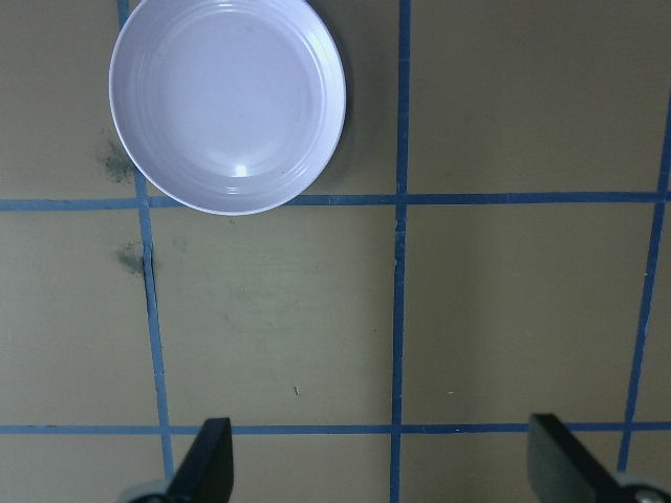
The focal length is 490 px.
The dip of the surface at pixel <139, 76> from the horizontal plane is 32°.
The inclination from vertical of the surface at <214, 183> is 63°.
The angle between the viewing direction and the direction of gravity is 13°.
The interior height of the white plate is 23 millimeters.
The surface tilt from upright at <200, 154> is 84°.
